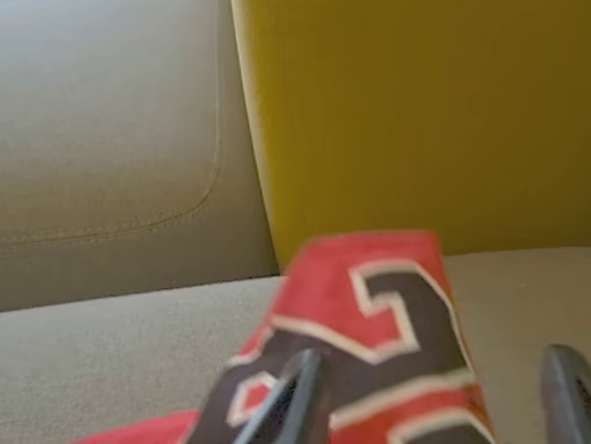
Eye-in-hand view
* **the yellow backrest at 465,4 distance from lens:** 0.432 m
* **the surface at 147,96 z-depth:** 0.716 m
* **farthest of the surface at 445,180 and the surface at 216,174:** the surface at 216,174
* **range the surface at 216,174 to the yellow backrest at 465,4:** 0.269 m
